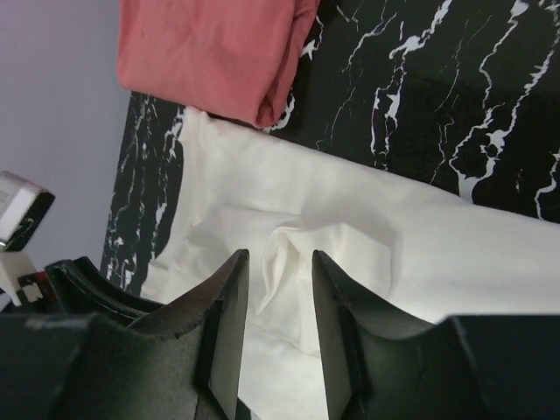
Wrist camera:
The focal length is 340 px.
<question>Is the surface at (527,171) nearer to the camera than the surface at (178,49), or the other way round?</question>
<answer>In the depth comparison of the surface at (178,49) and the surface at (527,171), the closer one is the surface at (527,171).</answer>
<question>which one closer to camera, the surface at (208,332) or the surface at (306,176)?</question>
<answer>Looking at the surface at (208,332) and the surface at (306,176), what sits nearer the lens is the surface at (208,332).</answer>
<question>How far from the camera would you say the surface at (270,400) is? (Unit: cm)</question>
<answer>Relative to the camera, the surface at (270,400) sits at a depth of 27.4 centimetres.</answer>
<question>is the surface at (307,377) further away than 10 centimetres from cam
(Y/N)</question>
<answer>Y</answer>
